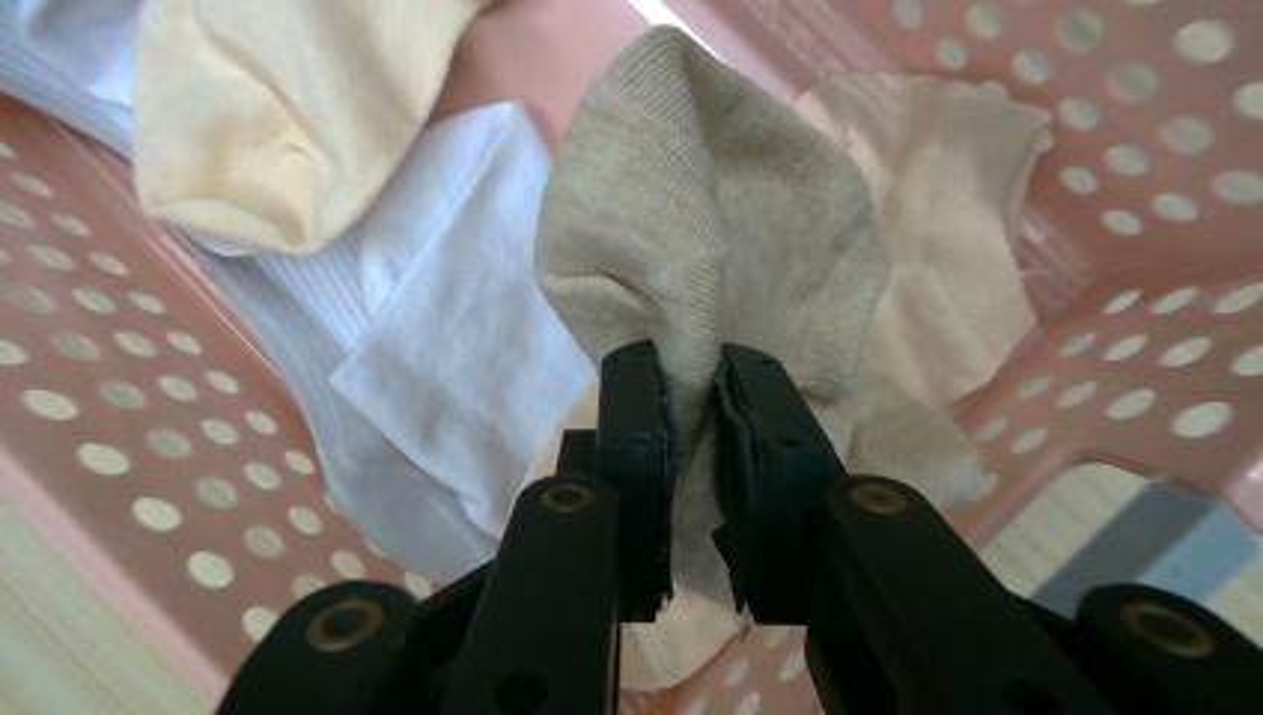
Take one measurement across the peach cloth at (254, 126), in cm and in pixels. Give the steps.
Actual size ≈ 7.2 cm
Edge pixels: (138, 126), (421, 126)
Apparent size = 421 - 138 = 283 px
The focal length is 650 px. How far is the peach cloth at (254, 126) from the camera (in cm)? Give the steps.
Depth = focal length * actual size / apparent size = 650 * 7.2 / 283 = 16.5 cm
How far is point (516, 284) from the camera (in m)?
0.175
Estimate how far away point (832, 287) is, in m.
0.144
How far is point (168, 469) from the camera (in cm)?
13.5
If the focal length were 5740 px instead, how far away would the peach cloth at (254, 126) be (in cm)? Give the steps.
Depth = focal length * actual size / apparent size = 5740 * 7.2 / 283 = 146.0 cm
